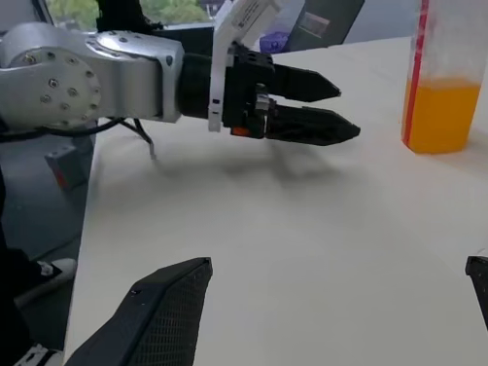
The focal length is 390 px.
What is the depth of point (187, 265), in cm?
9.3
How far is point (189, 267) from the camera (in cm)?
9.1
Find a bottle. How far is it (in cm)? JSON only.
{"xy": [452, 40], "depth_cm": 29.2}
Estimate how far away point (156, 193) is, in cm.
31.9
